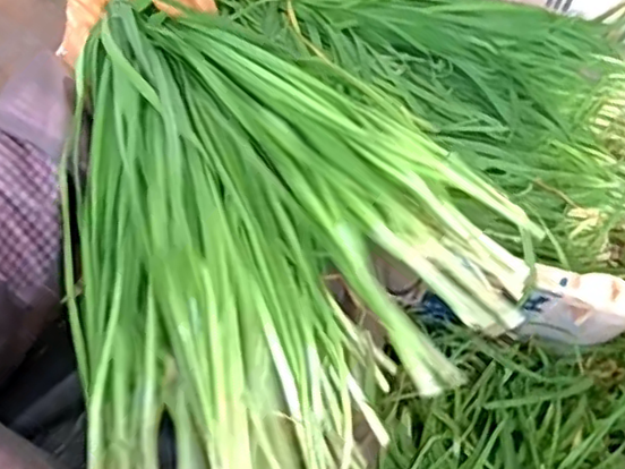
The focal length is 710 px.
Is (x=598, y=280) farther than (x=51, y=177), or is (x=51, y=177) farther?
(x=598, y=280)

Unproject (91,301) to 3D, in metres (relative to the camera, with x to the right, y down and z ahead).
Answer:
(-0.121, 0.036, 0.386)

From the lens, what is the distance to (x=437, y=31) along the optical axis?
0.833m

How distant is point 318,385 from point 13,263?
0.205 meters

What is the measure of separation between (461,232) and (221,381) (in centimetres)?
18.0

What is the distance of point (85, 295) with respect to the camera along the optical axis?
388mm

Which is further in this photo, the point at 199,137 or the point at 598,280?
the point at 598,280

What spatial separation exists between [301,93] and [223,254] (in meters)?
0.130

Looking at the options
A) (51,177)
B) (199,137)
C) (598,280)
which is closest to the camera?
(199,137)

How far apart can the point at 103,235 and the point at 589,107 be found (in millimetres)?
621

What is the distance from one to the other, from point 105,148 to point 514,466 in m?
0.499

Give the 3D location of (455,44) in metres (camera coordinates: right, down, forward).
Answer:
(0.168, -0.225, 0.820)

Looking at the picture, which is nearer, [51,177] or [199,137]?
[199,137]

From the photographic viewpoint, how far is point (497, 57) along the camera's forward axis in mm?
805

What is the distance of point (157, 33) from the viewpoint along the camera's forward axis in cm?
42.7

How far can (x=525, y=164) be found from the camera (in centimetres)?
72.5

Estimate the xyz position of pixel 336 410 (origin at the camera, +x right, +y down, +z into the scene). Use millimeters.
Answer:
(12, 89, 375)

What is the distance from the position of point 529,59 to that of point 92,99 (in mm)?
558

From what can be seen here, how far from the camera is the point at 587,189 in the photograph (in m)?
0.714

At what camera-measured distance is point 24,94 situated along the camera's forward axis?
438 mm

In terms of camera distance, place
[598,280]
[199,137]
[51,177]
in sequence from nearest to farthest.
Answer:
[199,137] → [51,177] → [598,280]

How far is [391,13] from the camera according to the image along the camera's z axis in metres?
0.860

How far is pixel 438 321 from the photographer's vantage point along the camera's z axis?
0.776 m
